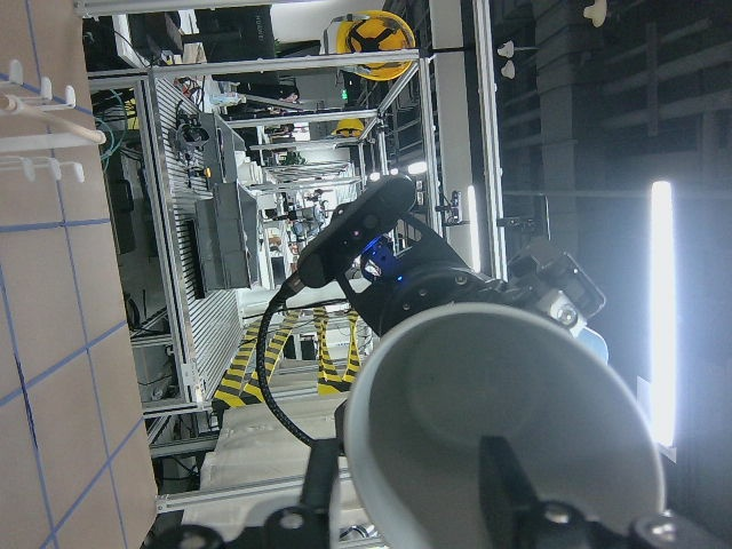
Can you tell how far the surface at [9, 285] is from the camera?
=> I'd say 775 millimeters.
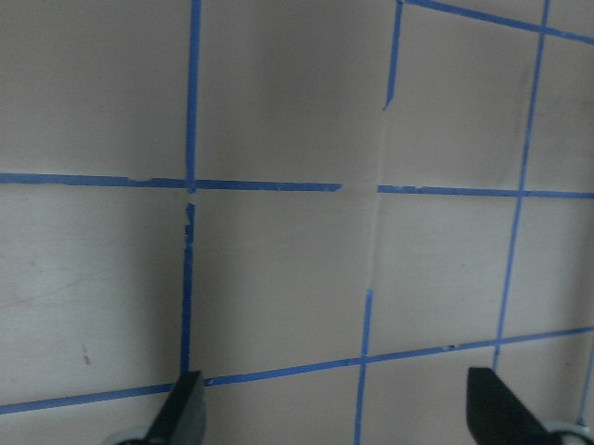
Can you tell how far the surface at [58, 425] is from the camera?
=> I'd say 467 millimeters.
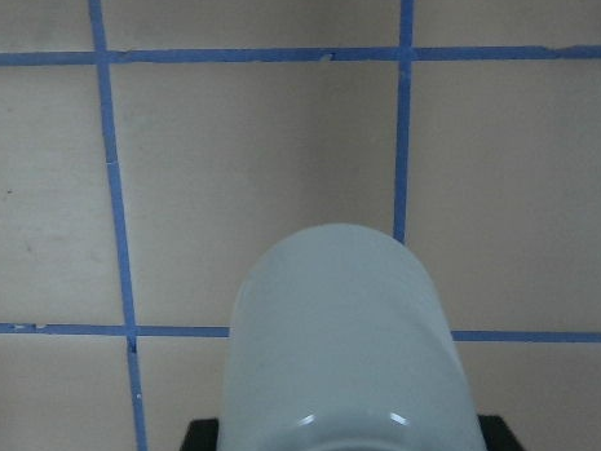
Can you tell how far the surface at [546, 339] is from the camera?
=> I'd say 533 millimeters.
